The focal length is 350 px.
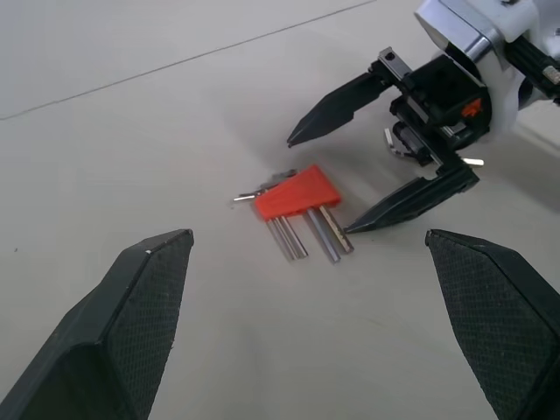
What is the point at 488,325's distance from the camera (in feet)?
0.24

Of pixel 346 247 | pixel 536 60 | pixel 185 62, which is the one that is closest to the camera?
pixel 536 60

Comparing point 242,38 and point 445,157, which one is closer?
point 445,157

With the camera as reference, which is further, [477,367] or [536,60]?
[536,60]

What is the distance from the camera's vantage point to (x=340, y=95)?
21.4 cm

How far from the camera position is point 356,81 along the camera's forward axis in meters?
0.21

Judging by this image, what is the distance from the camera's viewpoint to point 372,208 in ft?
0.63

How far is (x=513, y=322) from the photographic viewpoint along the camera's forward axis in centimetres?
6.6

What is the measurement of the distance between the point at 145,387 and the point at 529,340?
0.07 meters

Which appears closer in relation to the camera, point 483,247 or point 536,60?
point 483,247

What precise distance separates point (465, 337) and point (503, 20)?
0.430 ft

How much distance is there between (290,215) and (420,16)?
0.12 metres

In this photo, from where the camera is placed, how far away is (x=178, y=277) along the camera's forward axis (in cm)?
9.0

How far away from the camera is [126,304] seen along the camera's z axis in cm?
6.2

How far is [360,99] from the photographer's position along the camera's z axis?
21.9cm

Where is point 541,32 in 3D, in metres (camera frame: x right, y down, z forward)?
(0.110, -0.076, 0.142)

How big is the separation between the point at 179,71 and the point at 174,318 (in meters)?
0.26

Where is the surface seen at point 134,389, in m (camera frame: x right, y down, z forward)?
(-0.028, 0.034, 0.064)

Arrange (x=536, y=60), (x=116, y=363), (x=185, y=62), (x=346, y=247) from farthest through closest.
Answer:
(x=185, y=62)
(x=346, y=247)
(x=536, y=60)
(x=116, y=363)

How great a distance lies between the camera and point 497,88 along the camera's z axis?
6.39 inches

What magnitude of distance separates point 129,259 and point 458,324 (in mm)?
81

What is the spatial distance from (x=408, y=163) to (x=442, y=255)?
0.15 meters

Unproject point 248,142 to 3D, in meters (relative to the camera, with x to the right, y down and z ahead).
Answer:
(-0.022, -0.049, 0.240)
